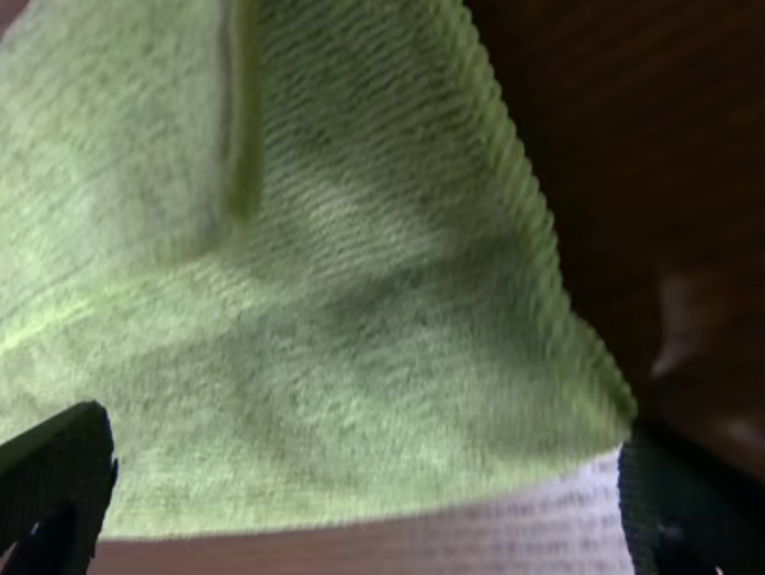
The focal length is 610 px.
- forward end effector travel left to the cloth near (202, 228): 3.6 cm
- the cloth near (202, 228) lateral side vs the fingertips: Left
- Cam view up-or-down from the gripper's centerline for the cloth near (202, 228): Up
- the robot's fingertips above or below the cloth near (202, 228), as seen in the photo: Below
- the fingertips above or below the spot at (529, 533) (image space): Above
